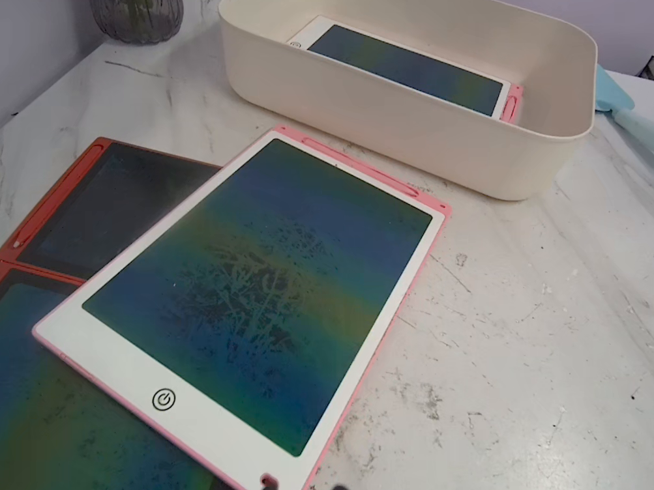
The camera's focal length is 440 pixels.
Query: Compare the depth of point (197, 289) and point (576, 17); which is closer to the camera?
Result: point (197, 289)
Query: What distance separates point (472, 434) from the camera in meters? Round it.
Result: 0.27 m
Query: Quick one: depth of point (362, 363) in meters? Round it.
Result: 0.29 m
